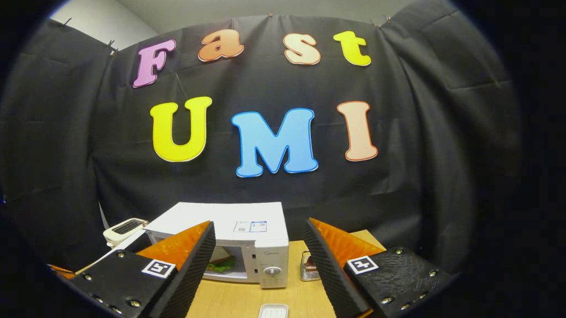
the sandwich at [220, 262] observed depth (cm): 46.6
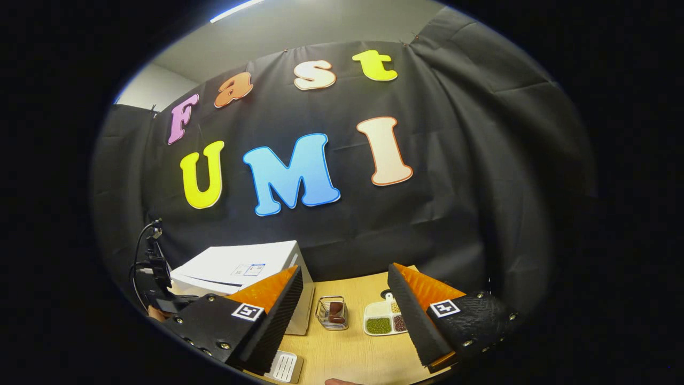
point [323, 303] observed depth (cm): 41.2
